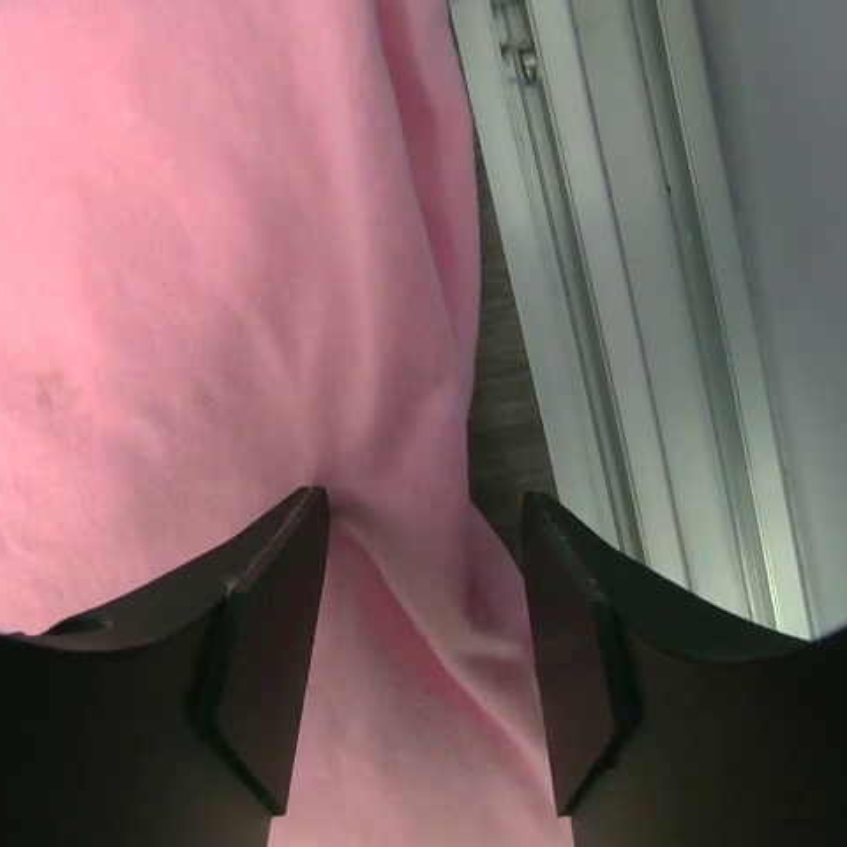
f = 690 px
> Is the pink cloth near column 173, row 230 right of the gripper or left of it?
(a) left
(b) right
a
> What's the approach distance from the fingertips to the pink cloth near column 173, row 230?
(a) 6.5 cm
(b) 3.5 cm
b
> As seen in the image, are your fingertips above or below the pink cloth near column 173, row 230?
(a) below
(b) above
a
